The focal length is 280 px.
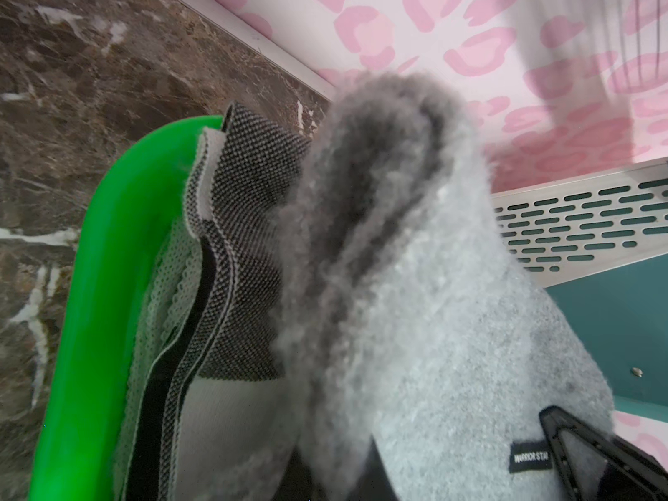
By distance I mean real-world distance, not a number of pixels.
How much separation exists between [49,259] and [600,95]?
53.3 cm

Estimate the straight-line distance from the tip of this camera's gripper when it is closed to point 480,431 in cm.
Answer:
12.0

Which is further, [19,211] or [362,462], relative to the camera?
[19,211]

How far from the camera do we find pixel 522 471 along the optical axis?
18.5 centimetres

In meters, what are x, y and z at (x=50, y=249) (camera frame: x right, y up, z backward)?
(-0.159, 0.001, -0.159)

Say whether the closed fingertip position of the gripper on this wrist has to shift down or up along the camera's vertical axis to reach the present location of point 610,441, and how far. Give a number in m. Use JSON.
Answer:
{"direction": "down", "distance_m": 0.079}

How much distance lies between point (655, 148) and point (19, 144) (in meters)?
0.738

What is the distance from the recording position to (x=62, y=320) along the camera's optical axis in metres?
0.159

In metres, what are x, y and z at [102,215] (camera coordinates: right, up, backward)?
(-0.082, 0.012, -0.101)

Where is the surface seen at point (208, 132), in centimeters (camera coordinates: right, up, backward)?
(-5.1, 4.4, -11.3)

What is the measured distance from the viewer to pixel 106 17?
0.612 ft

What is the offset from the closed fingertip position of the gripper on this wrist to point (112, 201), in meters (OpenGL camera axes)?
(-0.082, 0.067, -0.007)

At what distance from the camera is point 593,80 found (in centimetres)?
30.6

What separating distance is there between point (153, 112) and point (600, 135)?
55.7 centimetres

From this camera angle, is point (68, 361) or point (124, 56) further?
point (124, 56)

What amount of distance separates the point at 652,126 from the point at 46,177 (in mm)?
655

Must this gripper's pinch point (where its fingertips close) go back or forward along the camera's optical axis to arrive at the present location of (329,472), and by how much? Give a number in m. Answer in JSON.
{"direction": "back", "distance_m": 0.032}

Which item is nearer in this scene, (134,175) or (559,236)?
(134,175)

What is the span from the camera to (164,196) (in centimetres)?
12.2

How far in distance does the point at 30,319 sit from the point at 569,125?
572 millimetres

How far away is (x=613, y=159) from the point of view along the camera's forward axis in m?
0.464

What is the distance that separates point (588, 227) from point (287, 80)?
37.8 cm

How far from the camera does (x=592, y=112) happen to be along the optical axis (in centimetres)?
35.6

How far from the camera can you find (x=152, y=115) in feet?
0.649

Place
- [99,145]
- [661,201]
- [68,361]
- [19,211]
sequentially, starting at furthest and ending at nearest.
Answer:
[661,201], [99,145], [19,211], [68,361]

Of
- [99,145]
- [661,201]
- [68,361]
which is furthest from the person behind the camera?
[661,201]

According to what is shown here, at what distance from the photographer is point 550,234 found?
35.8 centimetres
